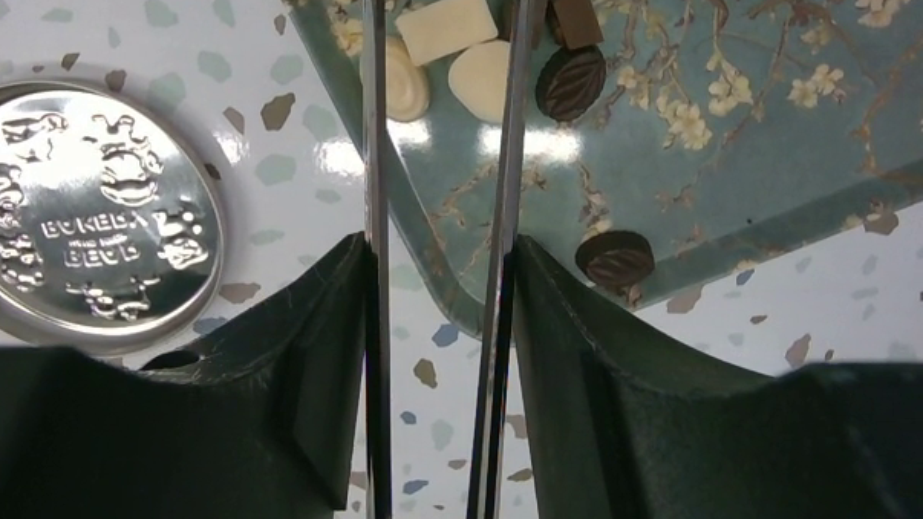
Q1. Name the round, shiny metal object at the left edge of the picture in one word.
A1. Tin

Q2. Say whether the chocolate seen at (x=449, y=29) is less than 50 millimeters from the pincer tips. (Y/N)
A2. N

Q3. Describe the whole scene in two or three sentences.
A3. A gripper with two dark fingers and thin metal tips reaches over a teal tray decorated with pale blossoms and brown branches. Several white and brown chocolates sit on the tray, mostly near the top. A round metal tin with an embossed lid rests to the left on a speckled terrazzo-style surface.

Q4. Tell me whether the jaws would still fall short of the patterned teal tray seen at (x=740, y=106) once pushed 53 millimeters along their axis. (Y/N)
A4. Y

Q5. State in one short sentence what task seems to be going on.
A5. The gripper seems to be picking up or sorting chocolates on a tray.

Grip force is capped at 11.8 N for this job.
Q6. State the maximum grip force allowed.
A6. 11.8 N

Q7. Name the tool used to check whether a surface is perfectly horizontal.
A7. A spirit level

